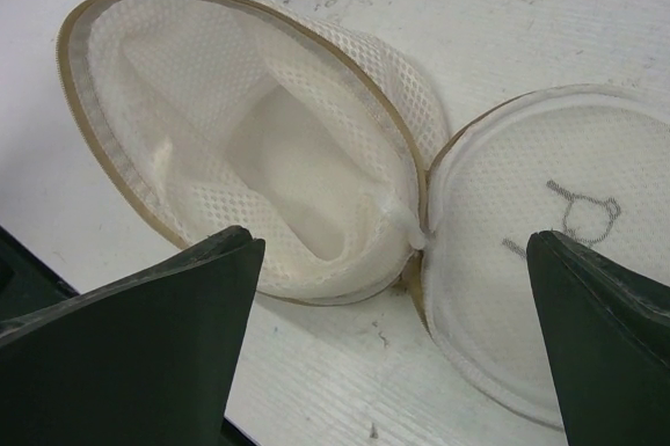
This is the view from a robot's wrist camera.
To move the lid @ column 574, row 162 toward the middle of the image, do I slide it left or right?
Left
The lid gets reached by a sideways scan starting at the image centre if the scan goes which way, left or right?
Right
